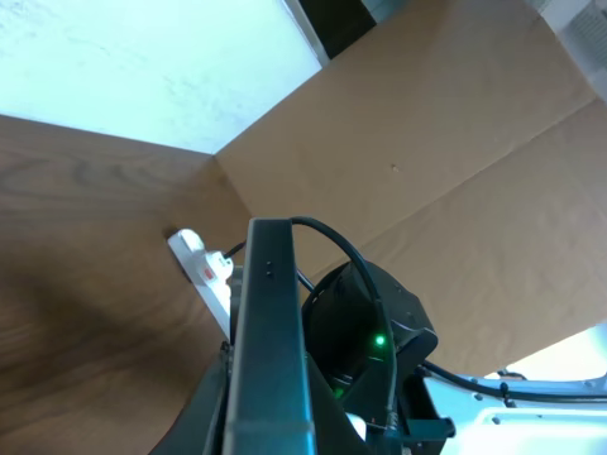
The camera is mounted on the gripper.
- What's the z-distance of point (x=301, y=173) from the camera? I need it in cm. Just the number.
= 104.1
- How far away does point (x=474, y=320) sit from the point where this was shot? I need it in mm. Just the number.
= 960
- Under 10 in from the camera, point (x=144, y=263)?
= no
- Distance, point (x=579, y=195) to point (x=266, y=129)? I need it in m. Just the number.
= 0.718
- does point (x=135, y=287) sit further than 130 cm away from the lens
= no
